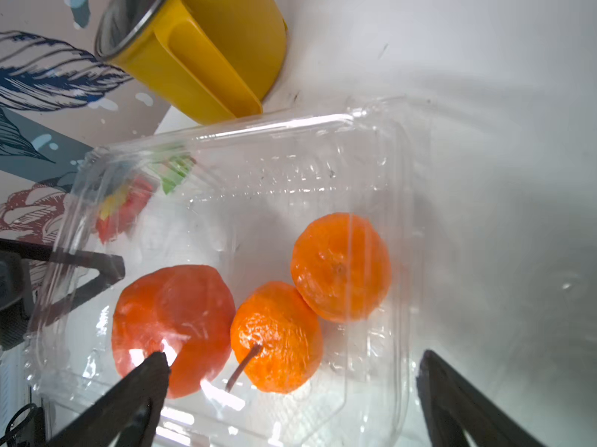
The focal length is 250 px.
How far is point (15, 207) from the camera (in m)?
0.400
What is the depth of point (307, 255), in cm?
14.3
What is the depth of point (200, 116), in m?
0.284
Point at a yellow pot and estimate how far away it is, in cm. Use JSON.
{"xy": [203, 50], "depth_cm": 18.6}
